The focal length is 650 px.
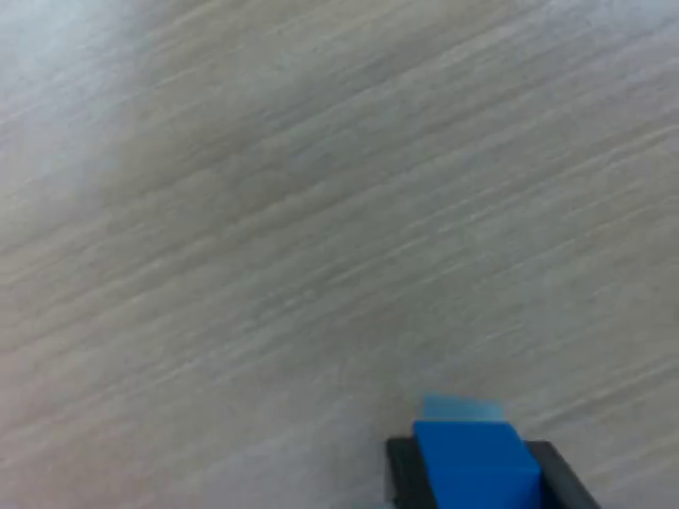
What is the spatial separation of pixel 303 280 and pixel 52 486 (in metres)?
0.09

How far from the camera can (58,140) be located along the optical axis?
0.17 m

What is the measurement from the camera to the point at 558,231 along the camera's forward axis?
17.8 centimetres

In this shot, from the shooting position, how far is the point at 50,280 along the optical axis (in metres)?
0.18

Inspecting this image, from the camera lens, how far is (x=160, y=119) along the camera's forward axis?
0.17 metres

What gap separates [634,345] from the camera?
183mm

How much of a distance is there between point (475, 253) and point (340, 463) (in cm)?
7.2

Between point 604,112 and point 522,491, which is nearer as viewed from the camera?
point 522,491

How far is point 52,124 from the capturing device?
0.566ft

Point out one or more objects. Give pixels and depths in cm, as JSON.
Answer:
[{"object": "dark blue cube", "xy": [474, 462], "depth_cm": 15.3}]

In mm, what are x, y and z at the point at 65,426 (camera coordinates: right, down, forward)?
(-77, 48, 186)

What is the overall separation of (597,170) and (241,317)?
0.10 m

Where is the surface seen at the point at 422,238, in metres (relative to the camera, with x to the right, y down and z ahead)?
(0.023, -0.005, 0.178)

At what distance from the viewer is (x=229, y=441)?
0.19m

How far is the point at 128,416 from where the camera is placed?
0.18 m

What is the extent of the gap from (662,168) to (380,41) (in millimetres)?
83
